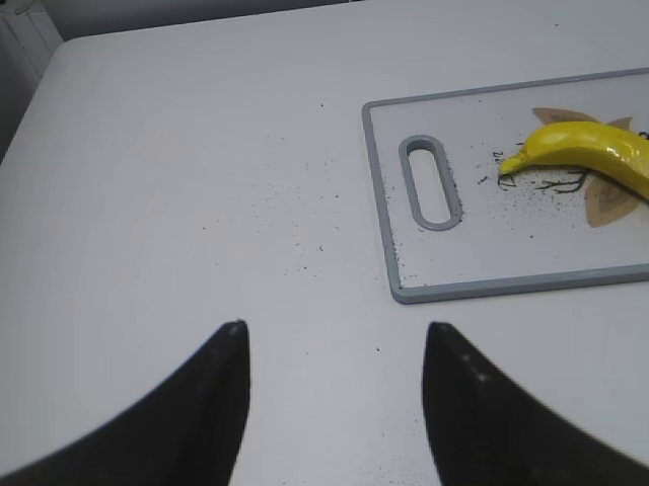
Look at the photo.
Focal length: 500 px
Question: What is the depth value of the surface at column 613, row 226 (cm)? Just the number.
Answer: 38.6

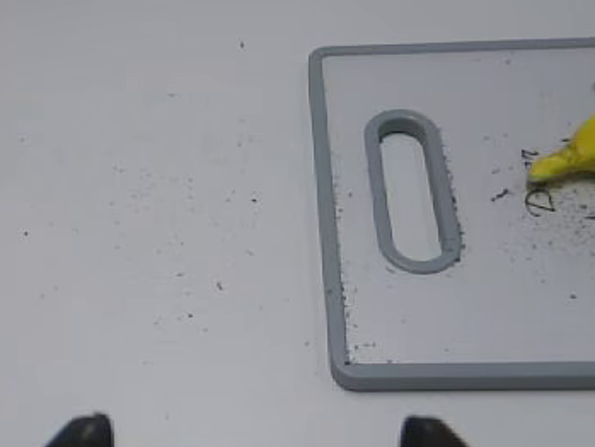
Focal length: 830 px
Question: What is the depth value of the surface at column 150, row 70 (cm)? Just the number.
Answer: 50.4

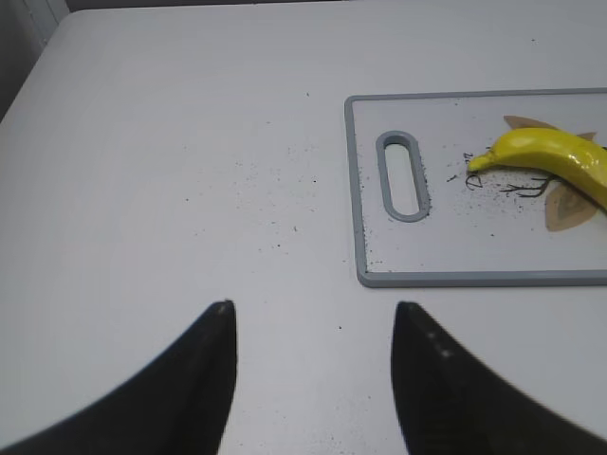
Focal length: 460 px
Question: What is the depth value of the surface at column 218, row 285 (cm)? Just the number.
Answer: 37.5

